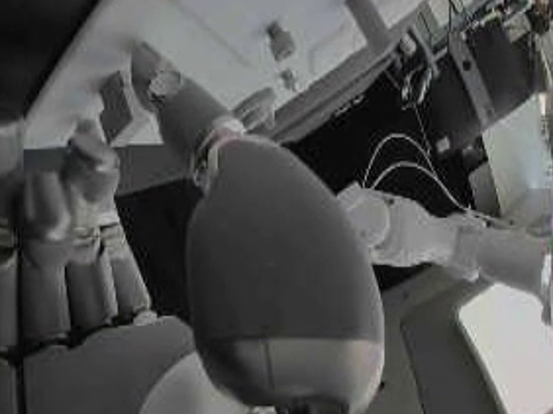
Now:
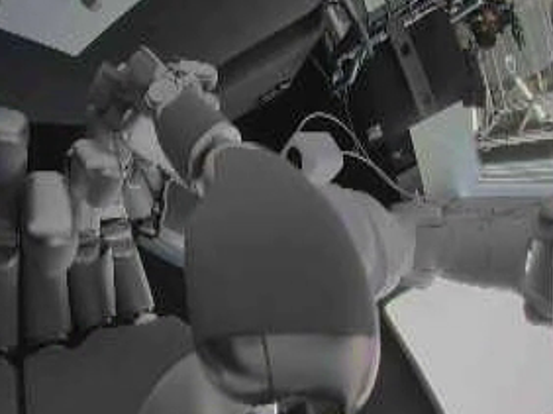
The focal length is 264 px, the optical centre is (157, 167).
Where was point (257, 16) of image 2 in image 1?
[347, 77]
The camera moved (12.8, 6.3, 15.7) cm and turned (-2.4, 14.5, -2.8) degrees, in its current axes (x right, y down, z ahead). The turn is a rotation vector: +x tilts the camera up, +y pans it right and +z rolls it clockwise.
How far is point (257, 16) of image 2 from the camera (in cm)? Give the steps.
In image 1: (347, 77)
Lens distortion: too large to triangulate
Estimated depth ≈ 48.7 cm
